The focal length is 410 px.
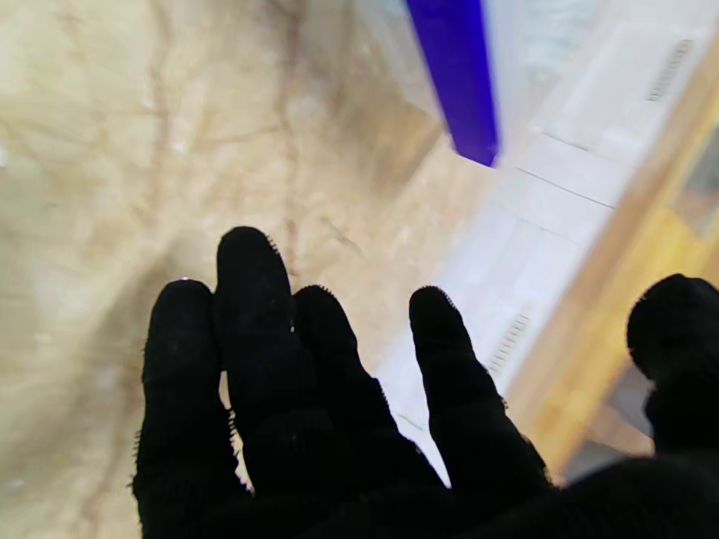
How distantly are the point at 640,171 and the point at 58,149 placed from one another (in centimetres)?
46.6

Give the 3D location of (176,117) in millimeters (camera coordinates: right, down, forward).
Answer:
(-61, -51, 143)

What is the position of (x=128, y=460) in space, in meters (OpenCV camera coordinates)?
(-0.115, 0.095, 0.214)

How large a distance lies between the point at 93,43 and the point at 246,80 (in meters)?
0.05

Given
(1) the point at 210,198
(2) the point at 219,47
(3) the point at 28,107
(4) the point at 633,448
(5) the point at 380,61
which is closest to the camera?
(3) the point at 28,107

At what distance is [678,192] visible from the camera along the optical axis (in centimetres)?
37.0

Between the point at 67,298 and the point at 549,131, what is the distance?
457 mm

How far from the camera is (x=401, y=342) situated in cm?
44.2

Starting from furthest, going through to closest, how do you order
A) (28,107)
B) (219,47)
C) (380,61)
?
(380,61)
(219,47)
(28,107)

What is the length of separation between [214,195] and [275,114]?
0.138 ft

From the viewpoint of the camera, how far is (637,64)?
1.388ft

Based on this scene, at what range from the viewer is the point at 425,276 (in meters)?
0.42

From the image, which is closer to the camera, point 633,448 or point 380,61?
point 380,61

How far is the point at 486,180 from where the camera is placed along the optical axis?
411 millimetres

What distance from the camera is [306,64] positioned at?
17.2cm

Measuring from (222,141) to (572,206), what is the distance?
0.37 m

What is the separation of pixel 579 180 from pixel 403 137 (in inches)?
10.31

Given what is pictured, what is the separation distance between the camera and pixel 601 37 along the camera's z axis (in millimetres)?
443

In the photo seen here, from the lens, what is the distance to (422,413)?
1.386 feet

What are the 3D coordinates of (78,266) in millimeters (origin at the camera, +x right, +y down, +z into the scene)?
(-94, -1, 145)

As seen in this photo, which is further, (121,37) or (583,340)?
(583,340)

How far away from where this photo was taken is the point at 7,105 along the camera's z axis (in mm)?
110

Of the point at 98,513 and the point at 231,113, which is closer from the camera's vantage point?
the point at 231,113
